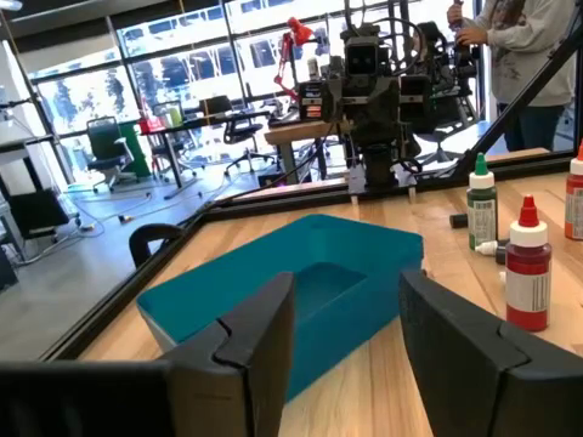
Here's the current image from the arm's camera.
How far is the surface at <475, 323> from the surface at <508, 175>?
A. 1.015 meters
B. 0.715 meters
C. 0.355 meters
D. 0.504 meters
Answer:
B
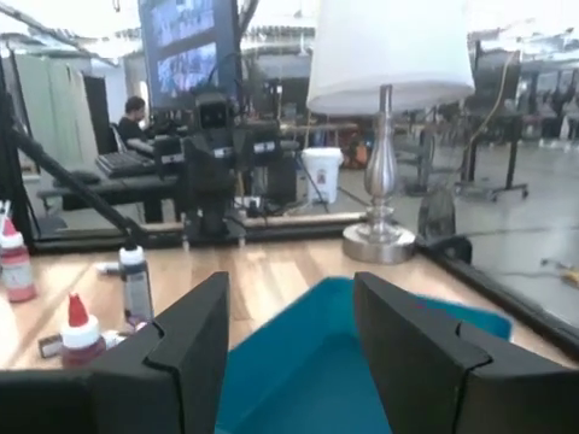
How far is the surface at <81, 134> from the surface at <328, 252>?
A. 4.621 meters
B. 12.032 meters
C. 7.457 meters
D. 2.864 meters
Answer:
A
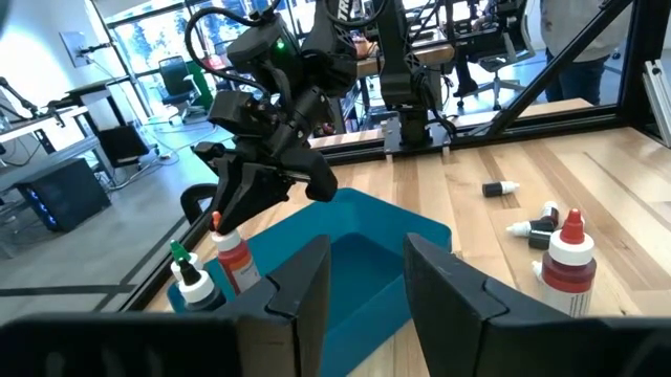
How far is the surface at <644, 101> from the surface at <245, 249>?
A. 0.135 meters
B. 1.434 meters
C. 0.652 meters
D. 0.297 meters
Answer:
C
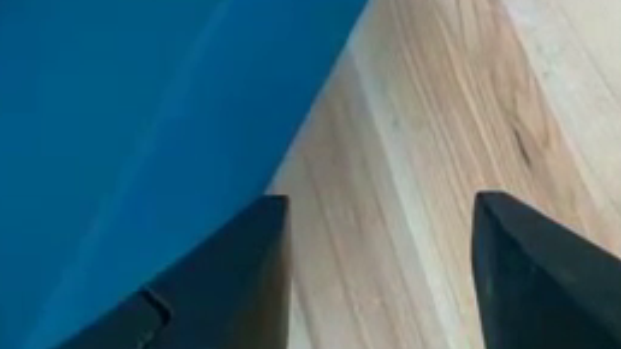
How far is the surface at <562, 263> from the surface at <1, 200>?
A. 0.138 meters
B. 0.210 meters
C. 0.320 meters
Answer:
B
